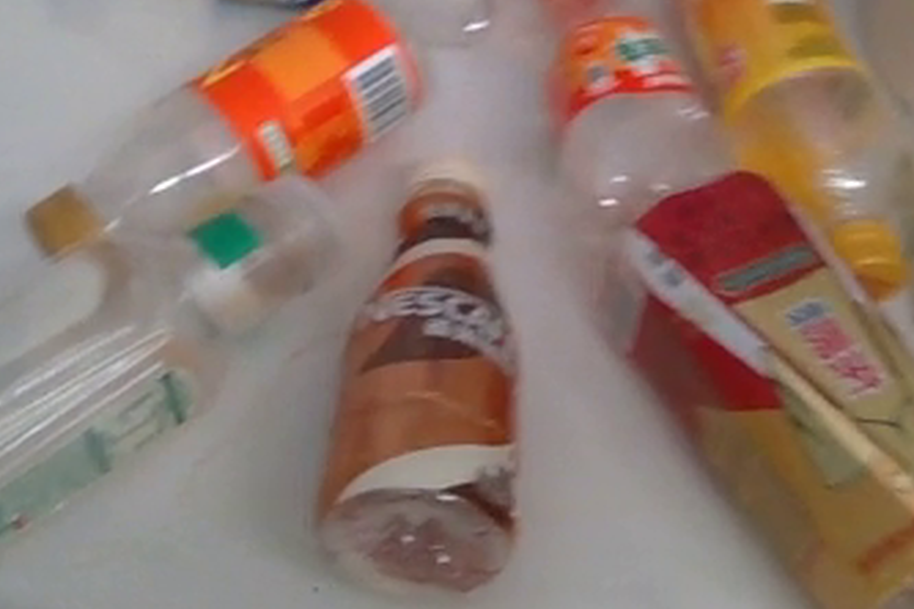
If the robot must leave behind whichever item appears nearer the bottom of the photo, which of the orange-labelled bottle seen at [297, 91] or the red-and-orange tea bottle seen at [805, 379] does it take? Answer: the orange-labelled bottle
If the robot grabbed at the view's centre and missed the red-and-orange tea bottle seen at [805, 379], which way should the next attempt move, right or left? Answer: right
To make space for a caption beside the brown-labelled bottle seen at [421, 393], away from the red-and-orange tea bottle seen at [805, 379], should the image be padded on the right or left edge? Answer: left
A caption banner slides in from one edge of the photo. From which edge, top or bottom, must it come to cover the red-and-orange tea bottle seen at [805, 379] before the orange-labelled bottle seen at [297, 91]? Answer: bottom
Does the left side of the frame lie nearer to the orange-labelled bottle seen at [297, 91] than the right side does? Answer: yes
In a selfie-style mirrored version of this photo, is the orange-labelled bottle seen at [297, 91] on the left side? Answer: no
